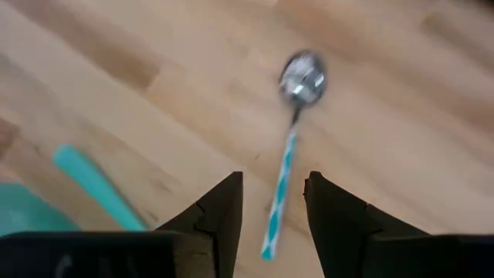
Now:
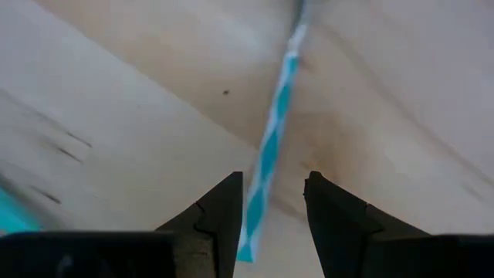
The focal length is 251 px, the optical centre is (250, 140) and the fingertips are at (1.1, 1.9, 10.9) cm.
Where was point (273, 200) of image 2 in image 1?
[285, 219]
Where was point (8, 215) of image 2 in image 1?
[134, 222]
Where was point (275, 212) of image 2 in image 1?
[287, 228]
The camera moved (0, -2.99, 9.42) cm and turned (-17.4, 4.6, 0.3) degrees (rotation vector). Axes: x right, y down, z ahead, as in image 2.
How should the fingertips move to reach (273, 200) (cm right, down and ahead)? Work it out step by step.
Same point in image 1: (285, 219)
Lens distortion: small
Without the rotation = (285, 219) rotated by (17.4, -4.6, -0.3) degrees = (264, 140)
Disparity in y = 140 - 200 = -60 px
Pixels from centre = 140 - 140 = 0 px
Depth = (focal length * move down - pixels from centre * move ahead) / disparity = (251 * (-2.99) - 0 * 9.42) / (-60) = (-750.49 - 0) / (-60) = -750.49 / (-60) = 12.5 cm
Right of the camera = (x - centre x) * depth / focal length = (273 - 250) * 12.5 / 251 = 1.1 cm
Down from the camera = (y - centre y) * depth / focal length = (200 - 140) * 12.5 / 251 = 3.0 cm
From the fingertips = (right, down, depth) - fingertips = (1.1, 3.0, 12.5) - (1.1, 1.9, 10.9) = (0.0, 1.1, 1.6) cm
Is that point where the fingertips would close? maybe
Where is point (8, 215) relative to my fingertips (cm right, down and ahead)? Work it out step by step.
Same point in image 1: (134, 222)
Lens distortion: small
Without the rotation = (134, 222) rotated by (17.4, -4.6, -0.3) degrees = (115, 145)
Disparity in x = 115 - 8 = 107 px
Pixels from centre = 115 - 250 = -135 px
Depth = (focal length * move right - pixels from centre * move ahead) / disparity = (251 * 0 - (-135) * 9.42) / 107 = (0 - (-1271.7)) / 107 = 1271.7 / 107 = 11.9 cm
Right of the camera = (x - centre x) * depth / focal length = (8 - 250) * 11.9 / 251 = -11.5 cm
Down from the camera = (y - centre y) * depth / focal length = (215 - 140) * 11.9 / 251 = 3.6 cm
From the fingertips = (right, down, depth) - fingertips = (-11.5, 3.6, 11.9) - (1.1, 1.9, 10.9) = (-12.6, 1.7, 1.0) cm
Is that point where the fingertips would close? no
